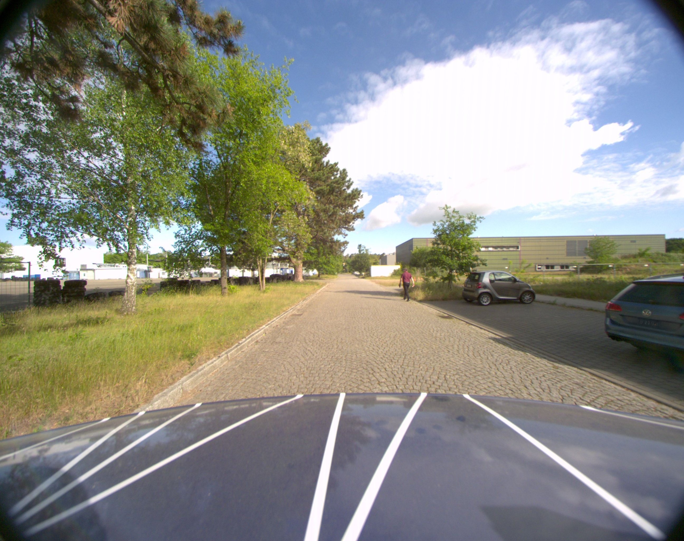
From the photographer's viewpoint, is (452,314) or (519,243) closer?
(452,314)

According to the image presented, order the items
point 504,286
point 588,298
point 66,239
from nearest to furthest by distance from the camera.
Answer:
point 66,239, point 504,286, point 588,298

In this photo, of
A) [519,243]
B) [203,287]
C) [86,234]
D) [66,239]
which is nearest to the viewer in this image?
[66,239]

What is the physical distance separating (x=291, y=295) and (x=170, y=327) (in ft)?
27.2

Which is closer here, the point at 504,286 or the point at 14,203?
the point at 14,203

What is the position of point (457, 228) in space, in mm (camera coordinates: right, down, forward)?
(6934, -2707, 14598)

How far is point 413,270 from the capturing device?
165 ft

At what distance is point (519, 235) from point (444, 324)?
241 ft

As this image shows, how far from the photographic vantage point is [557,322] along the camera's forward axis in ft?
25.2

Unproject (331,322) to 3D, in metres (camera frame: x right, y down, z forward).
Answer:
(-0.41, 1.65, 8.12)

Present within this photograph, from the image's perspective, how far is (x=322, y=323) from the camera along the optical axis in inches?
312

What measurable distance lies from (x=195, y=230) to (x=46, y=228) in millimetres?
4941

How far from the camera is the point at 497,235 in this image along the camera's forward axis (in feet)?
213

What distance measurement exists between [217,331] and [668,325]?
8.27 meters

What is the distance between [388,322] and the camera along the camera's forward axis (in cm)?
789

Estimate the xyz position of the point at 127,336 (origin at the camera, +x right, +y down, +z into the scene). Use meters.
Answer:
(-4.30, 1.26, 4.79)

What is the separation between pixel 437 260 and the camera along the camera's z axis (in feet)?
46.6

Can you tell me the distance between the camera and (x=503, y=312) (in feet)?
31.4

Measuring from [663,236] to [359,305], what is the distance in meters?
101

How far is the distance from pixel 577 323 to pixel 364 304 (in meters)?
7.70

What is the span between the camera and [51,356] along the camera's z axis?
3.55 meters

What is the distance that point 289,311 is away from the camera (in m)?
10.1

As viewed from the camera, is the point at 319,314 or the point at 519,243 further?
the point at 519,243
